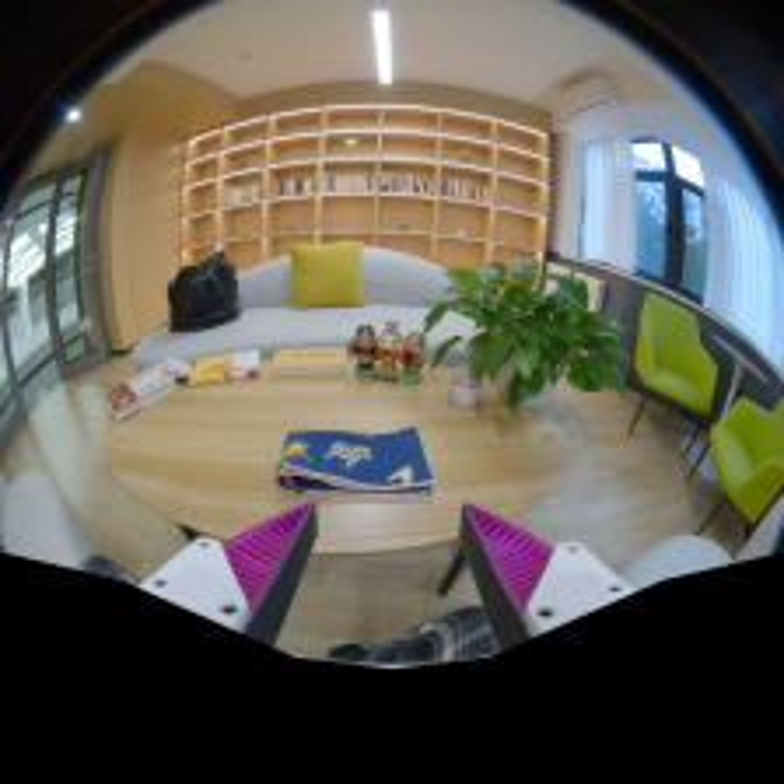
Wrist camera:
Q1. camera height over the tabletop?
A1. 36.5 cm

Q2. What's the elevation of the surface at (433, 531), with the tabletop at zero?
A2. 0.0 cm

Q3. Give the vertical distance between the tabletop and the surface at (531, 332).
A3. 22.3 cm

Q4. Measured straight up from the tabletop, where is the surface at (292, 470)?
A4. 3.7 cm

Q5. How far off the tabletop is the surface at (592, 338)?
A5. 23.4 cm

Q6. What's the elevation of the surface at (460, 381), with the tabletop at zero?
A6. 5.8 cm

